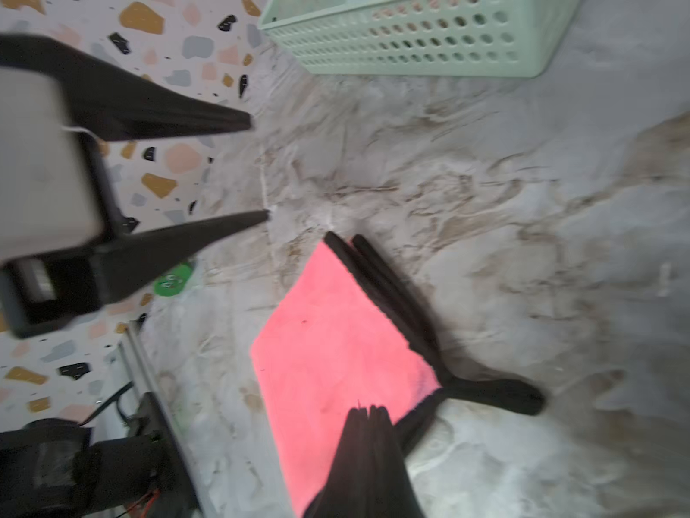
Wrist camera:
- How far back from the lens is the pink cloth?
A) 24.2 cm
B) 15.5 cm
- A) 24.2 cm
